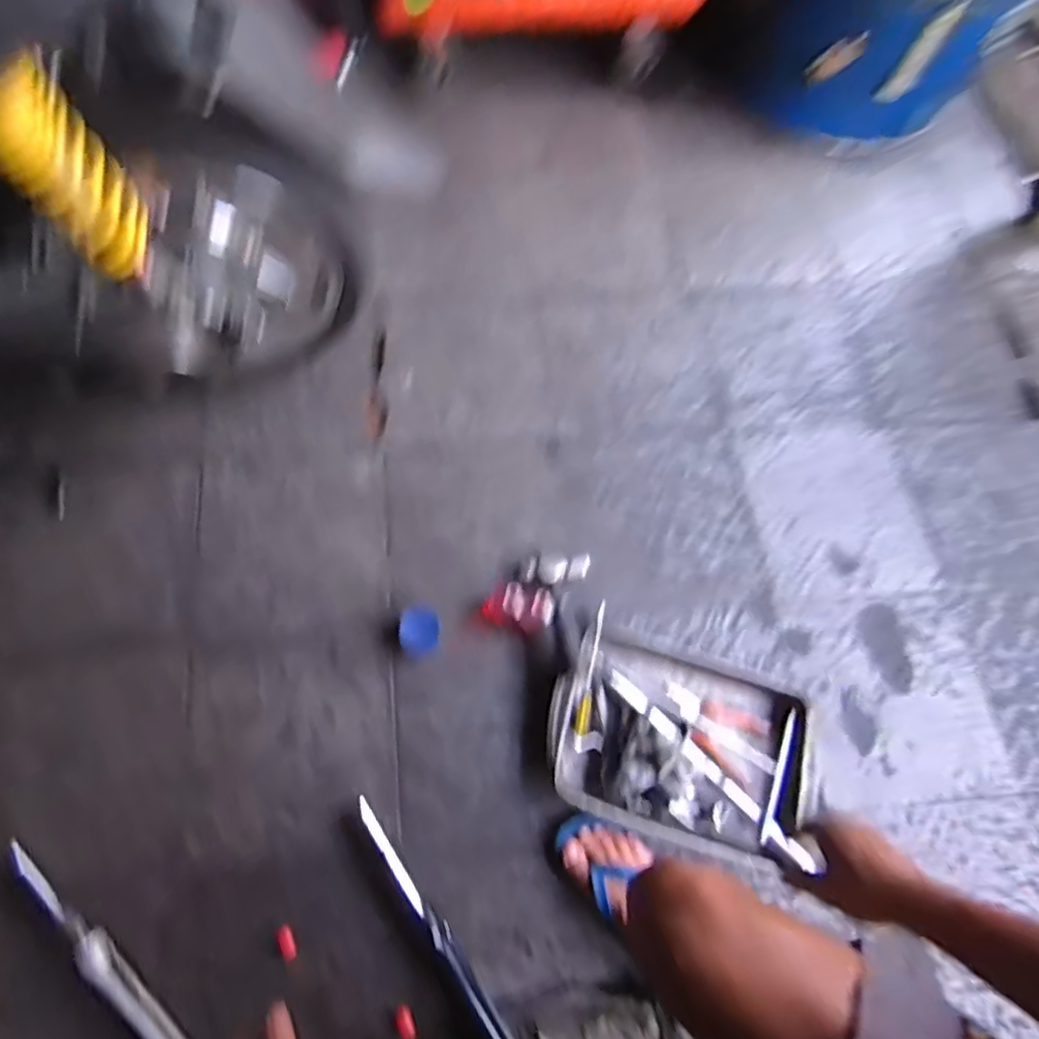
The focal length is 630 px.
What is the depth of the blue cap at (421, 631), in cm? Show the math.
Opposite edges: (417, 605), (417, 658)
Physical span ~ 7.8 cm
Apparent span = 658 - 605 = 53 px
Distance from the camera = focal length * physical span / apparent span = 630 * 7.8 / 53 = 92.7 cm
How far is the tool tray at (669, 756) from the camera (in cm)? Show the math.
Opposite edges: (548, 732), (823, 861)
Physical span ~ 42.2 cm
Apparent span = sqrt((823 - 548)**2 + (861 - 732)**2) = 304 px
Distance from the camera = focal length * physical span / apparent span = 630 * 42.2 / 304 = 87.5 cm
